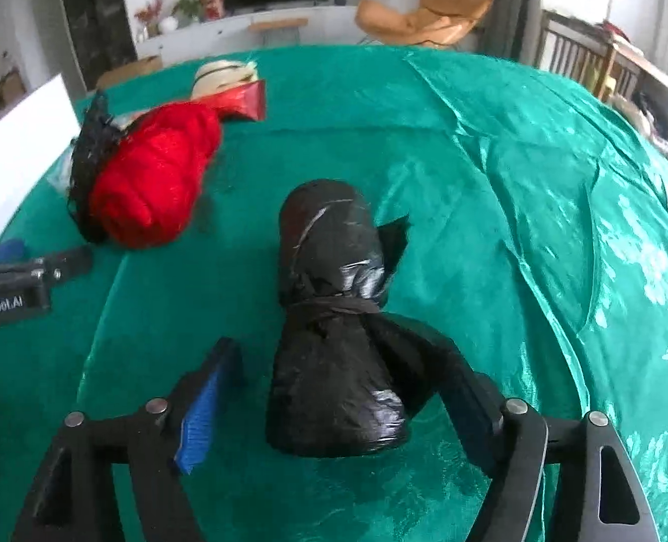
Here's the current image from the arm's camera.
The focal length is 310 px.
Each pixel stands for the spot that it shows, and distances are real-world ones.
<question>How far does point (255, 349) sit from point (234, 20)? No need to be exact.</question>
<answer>approximately 2.86 m</answer>
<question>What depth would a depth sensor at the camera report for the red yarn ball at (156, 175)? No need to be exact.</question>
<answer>approximately 0.13 m</answer>
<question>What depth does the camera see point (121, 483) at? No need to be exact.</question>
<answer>approximately 0.08 m</answer>
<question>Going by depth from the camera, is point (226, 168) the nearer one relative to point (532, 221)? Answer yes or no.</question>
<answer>no</answer>
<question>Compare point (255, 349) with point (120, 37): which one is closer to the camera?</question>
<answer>point (255, 349)</answer>
